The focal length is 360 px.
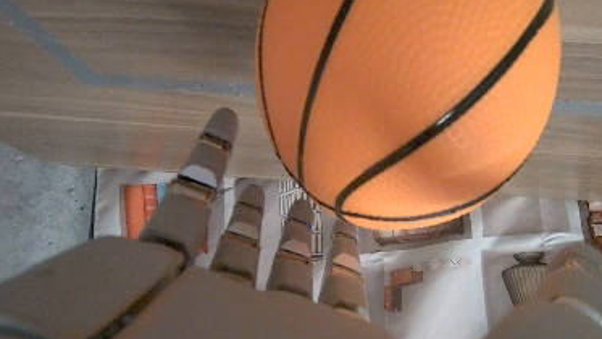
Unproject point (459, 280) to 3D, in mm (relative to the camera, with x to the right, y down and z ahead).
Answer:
(224, 144, 474)

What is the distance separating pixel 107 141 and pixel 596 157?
0.54 metres

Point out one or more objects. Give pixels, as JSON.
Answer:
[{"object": "ball", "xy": [409, 57]}]

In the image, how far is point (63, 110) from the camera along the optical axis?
0.38m

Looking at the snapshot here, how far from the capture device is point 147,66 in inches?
11.16

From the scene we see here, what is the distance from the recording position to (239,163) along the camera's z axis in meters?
0.49

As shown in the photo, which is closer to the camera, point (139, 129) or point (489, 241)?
point (139, 129)

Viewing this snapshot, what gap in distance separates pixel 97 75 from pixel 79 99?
6.3cm

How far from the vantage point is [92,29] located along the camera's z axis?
25.0cm

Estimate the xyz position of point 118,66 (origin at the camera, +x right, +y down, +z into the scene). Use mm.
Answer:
(-132, -68, 289)

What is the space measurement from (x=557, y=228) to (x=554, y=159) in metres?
0.18

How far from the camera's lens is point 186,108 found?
34.6 centimetres

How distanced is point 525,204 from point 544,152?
0.18 metres

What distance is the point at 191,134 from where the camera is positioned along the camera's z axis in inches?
15.89

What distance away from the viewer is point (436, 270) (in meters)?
0.48

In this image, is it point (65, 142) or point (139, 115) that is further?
point (65, 142)

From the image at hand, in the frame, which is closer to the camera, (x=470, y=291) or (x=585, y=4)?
(x=585, y=4)

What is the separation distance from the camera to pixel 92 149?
49.0 cm
